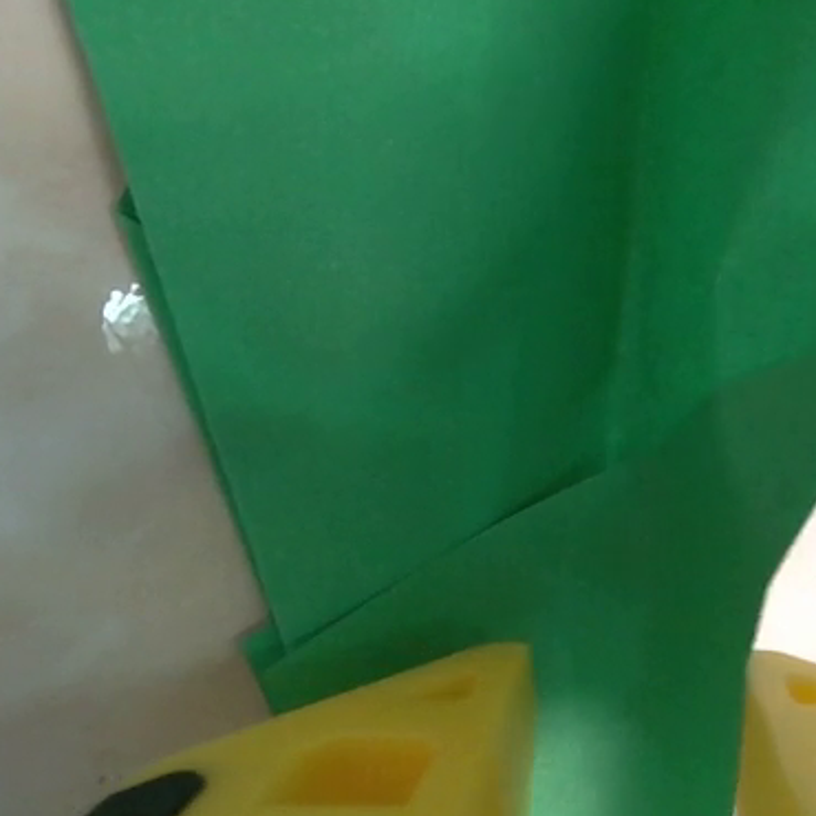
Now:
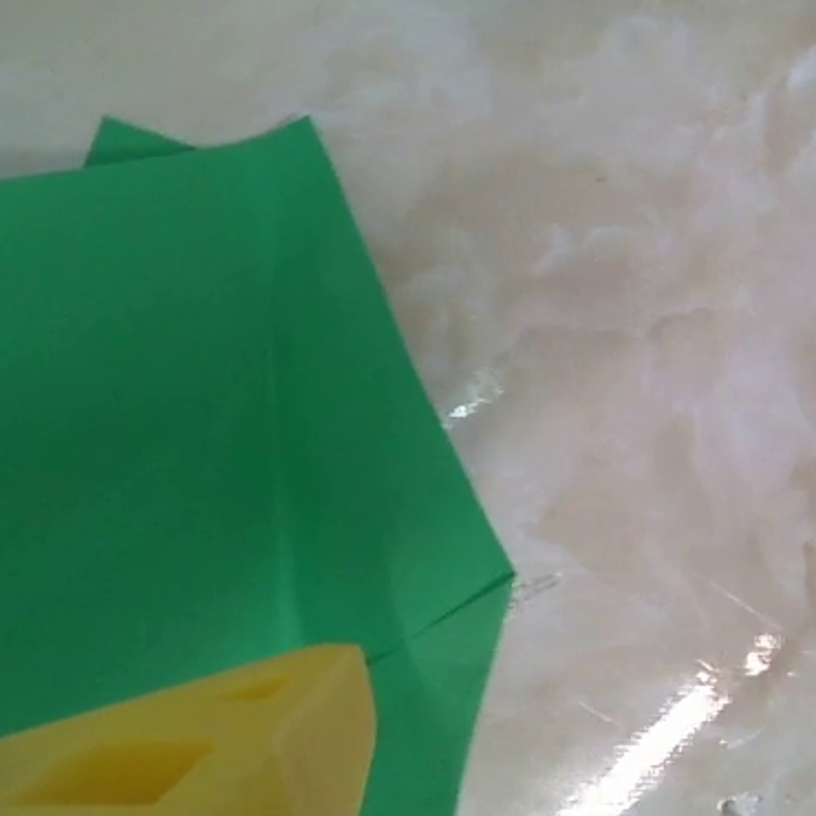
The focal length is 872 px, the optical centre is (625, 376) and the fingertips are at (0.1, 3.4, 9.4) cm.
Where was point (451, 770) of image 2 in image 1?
[751, 607]
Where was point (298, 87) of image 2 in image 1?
out of view
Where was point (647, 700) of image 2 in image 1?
out of view
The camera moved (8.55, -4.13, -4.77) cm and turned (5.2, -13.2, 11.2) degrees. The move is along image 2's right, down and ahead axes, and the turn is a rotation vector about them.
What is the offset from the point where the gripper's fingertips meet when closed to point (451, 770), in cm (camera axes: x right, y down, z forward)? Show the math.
In image 1: (751, 607)
Lens distortion: small
With the camera's turn undone = (751, 607) rotated by (-5.2, 13.2, -11.2) degrees = (1030, 661)
Shift in x = 1030 − 451 = 579 px
Pixels from centre = 1030 − 625 = 405 px
Depth = (focal length × move right − pixels from centre × move ahead) ÷ shift = (872 × 8.55 − 405 × (-4.77)) ÷ 579 = (7455.6 − (-1931.85)) ÷ 579 = 9387.45 ÷ 579 = 16.2 cm
Right of the camera = (x − centre x) × depth ÷ focal length = (451 − 625) × 16.2 ÷ 872 = -3.2 cm
Down from the camera = (y − centre y) × depth ÷ focal length = (770 − 376) × 16.2 ÷ 872 = 7.3 cm
Offset = (right, down, depth) − fingertips = (-3.2, 7.3, 16.2) − (0.1, 3.4, 9.4) = (-3.3, 3.9, 6.8) cm
Is that point where the fingertips would close? no
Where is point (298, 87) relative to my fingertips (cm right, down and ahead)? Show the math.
In image 1: out of view, so can't triangulate
Depth by eye ≈ 17.2 cm
Right of the camera = (x − centre x) × depth ÷ focal length = (298 − 625) × 17.2 ÷ 872 = -6.4 cm
Down from the camera = (y − centre y) × depth ÷ focal length = (87 − 376) × 17.2 ÷ 872 = -5.7 cm
Offset = (right, down, depth) − fingertips = (-6.4, -5.7, 17.2) − (0.1, 3.4, 9.4) = (-6.5, -9.1, 7.8) cm
Is that point where the fingertips would close? no
